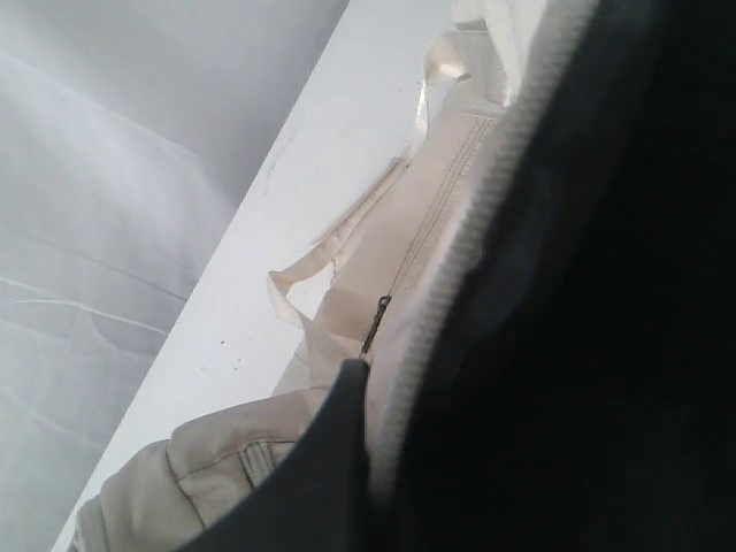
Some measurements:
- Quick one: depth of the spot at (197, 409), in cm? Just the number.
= 54.7
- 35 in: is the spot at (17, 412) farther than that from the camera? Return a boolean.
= False
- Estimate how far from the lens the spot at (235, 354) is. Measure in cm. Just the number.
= 54.6
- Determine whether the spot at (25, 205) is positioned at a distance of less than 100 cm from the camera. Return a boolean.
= True
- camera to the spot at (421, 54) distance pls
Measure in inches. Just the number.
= 22.0
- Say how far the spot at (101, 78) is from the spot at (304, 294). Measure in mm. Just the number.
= 346
